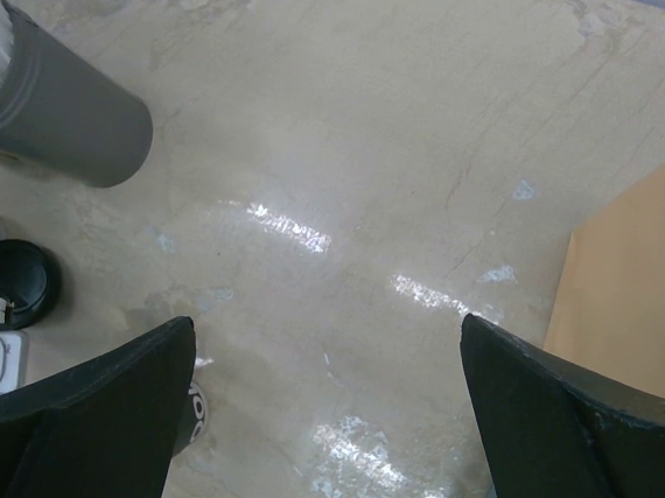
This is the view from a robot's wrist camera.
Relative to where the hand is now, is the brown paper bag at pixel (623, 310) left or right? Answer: right
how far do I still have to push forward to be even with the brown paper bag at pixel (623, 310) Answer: 4.5 cm
